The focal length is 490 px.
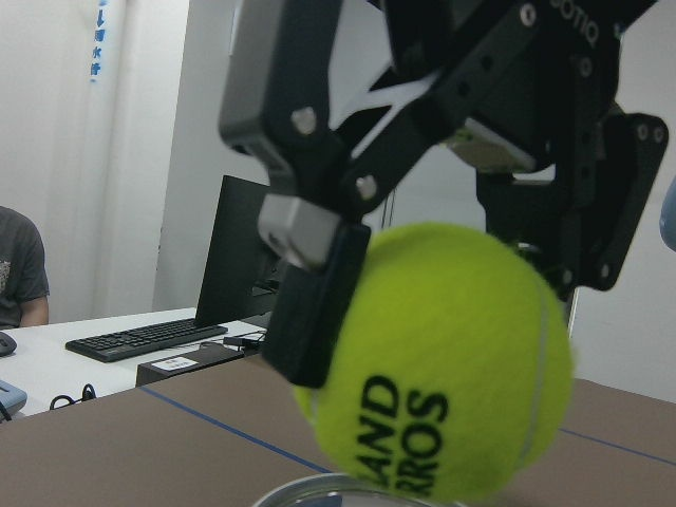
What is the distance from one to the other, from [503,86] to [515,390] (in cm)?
7.5

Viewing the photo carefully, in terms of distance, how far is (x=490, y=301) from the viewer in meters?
0.105

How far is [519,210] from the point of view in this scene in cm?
16.1

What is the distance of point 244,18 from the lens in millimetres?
99

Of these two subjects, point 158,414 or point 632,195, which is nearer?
point 632,195

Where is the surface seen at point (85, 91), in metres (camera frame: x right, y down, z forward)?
(-1.202, -0.781, 2.324)

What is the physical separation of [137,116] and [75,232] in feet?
2.043

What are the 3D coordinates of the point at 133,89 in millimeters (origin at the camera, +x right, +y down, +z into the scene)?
(-943, -768, 2261)

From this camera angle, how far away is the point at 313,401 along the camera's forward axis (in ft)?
0.376

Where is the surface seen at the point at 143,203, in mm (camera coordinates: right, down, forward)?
(-891, -239, 2242)

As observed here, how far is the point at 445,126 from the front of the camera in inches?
4.34

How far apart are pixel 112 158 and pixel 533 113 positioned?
2.492m

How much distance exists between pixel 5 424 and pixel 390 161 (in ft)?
2.126

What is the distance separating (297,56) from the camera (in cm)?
9.2

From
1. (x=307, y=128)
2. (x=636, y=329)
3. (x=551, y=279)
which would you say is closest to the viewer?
(x=307, y=128)

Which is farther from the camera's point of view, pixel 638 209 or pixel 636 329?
pixel 636 329

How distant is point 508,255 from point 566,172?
0.045 m

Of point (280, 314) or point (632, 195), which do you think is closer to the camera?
point (280, 314)

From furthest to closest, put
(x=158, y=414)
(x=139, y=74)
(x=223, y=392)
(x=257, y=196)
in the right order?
(x=139, y=74), (x=257, y=196), (x=223, y=392), (x=158, y=414)

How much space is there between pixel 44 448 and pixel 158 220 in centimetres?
177.6

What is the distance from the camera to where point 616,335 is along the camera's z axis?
2139 millimetres

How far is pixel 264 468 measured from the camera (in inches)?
21.98

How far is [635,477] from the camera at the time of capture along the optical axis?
2.195 feet
